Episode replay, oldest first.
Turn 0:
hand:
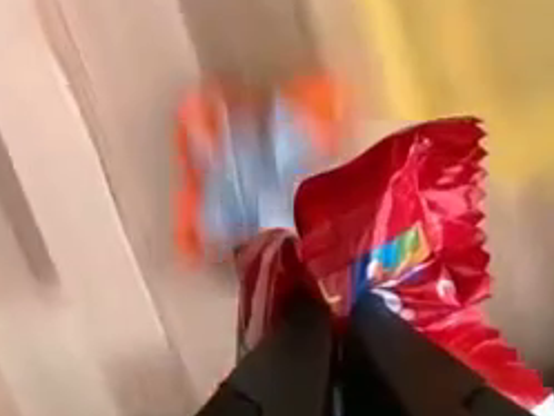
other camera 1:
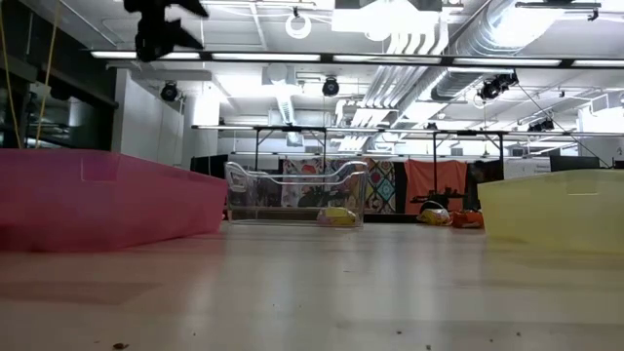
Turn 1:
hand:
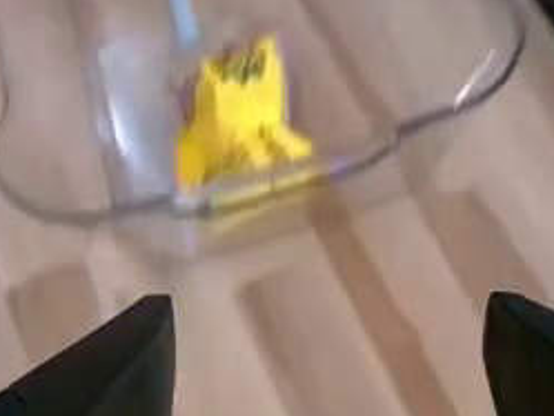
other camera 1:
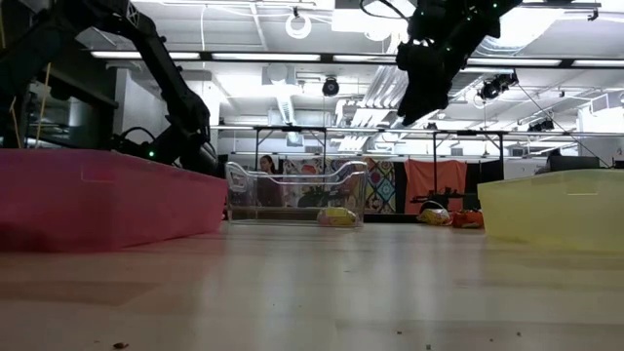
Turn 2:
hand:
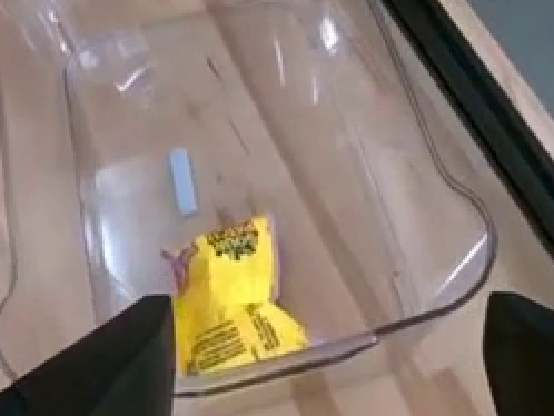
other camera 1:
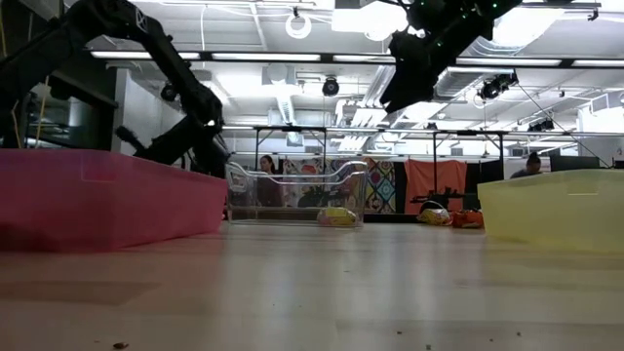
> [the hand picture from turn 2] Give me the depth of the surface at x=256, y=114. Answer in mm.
395 mm
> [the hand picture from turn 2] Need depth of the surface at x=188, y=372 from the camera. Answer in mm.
317 mm
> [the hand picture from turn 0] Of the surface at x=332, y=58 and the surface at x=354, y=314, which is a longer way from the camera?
the surface at x=332, y=58
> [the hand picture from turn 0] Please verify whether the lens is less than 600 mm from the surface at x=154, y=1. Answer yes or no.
yes
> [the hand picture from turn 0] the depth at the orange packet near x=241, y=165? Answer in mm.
264 mm
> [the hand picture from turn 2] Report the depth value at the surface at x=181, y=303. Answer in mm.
331 mm
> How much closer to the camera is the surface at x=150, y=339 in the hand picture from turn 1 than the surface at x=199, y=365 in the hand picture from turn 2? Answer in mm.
226 mm
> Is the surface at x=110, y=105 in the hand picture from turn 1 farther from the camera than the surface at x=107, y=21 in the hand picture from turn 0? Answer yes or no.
yes
